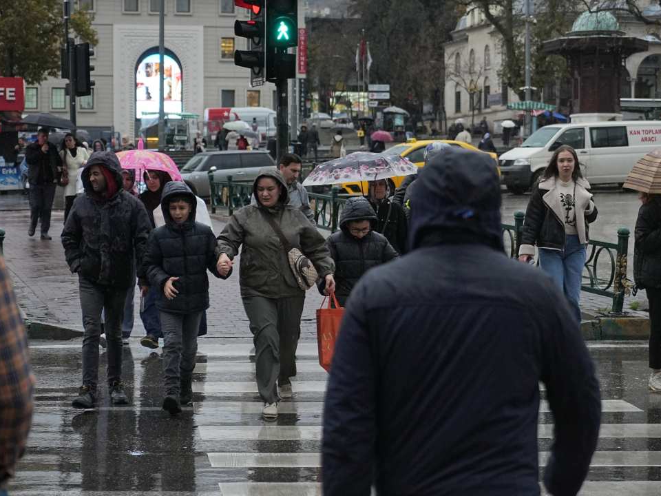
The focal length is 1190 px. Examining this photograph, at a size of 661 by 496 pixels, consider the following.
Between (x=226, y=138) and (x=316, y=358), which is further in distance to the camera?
(x=226, y=138)

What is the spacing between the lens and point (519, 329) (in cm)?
301

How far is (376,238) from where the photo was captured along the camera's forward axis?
8714 mm

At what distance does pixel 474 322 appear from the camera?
298 centimetres

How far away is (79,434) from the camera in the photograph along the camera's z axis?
7597 mm

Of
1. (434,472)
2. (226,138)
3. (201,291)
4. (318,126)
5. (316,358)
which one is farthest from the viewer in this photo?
(318,126)

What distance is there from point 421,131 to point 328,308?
2824 inches

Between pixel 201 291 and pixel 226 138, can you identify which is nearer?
pixel 201 291

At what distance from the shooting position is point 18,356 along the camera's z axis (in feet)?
9.90

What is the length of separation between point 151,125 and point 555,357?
63.3 metres

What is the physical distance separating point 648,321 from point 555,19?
167 feet

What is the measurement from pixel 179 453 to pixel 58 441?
0.85 metres

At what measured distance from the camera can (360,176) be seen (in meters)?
11.3

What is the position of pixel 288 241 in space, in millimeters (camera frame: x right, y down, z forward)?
(-292, -45, 8191)

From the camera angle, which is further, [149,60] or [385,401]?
[149,60]

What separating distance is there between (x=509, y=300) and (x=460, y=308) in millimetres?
130

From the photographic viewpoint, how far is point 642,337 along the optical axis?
11921 millimetres

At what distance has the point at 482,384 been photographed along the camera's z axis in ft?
9.77

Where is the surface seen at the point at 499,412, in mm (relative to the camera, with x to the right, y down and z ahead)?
(422, 410, 2976)

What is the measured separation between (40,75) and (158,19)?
22008mm

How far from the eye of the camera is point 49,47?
55794 millimetres

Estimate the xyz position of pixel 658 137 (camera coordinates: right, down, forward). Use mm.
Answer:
(8614, -2902, 31417)

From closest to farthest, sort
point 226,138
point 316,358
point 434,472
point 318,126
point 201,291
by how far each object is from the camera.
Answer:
1. point 434,472
2. point 201,291
3. point 316,358
4. point 226,138
5. point 318,126
